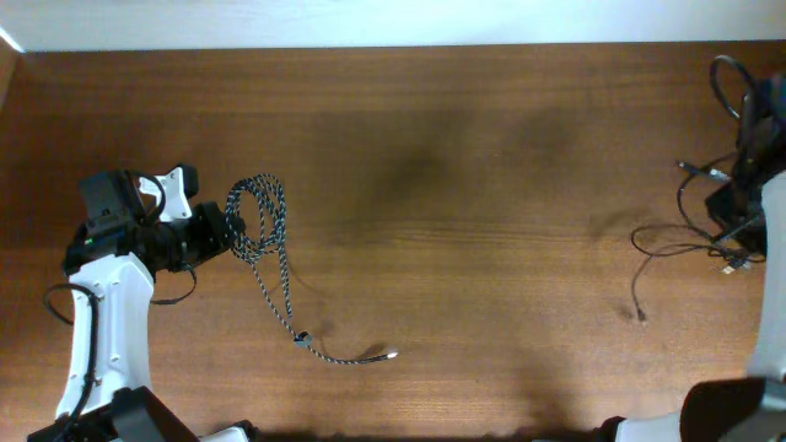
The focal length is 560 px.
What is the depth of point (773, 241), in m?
0.470
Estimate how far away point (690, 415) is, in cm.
48.5
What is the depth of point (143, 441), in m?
0.414
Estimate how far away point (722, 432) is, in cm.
42.9
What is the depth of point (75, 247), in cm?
57.3
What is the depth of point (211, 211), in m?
0.722
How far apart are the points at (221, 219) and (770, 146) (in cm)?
64.2
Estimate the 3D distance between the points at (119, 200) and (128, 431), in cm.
30.6
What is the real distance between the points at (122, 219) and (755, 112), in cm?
67.7
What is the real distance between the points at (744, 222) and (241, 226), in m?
0.635
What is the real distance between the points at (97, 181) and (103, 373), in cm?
26.4
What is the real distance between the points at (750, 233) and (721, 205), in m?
0.046
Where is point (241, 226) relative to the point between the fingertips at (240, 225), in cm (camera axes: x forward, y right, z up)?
-0.7, 0.4, -0.2
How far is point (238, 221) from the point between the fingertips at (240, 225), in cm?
0.9
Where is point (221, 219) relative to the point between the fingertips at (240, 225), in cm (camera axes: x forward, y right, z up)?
-4.0, -1.5, 0.9
